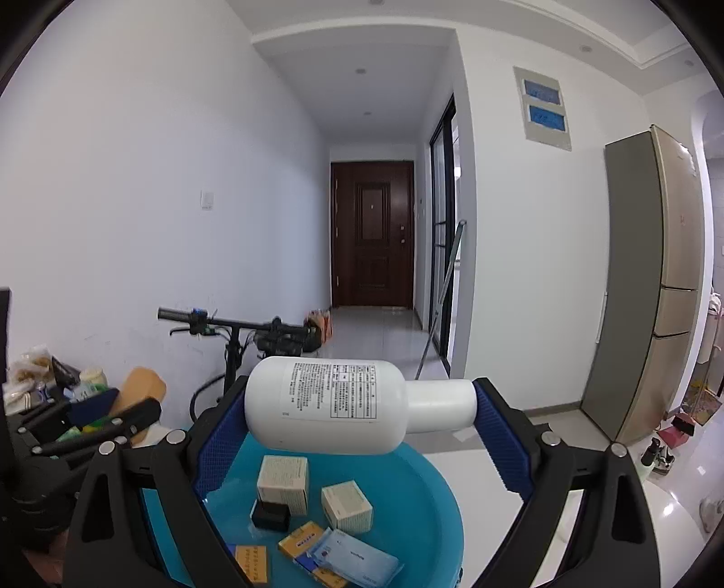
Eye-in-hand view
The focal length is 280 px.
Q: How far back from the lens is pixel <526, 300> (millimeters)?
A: 1304 millimeters.
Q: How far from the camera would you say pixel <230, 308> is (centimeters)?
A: 138.7 centimeters.
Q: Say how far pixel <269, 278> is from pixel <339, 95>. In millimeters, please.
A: 1870 millimeters.
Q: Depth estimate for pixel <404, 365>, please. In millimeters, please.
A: 2377 millimeters.
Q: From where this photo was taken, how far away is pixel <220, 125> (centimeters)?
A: 106.2 centimeters.
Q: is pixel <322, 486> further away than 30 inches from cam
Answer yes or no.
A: No.
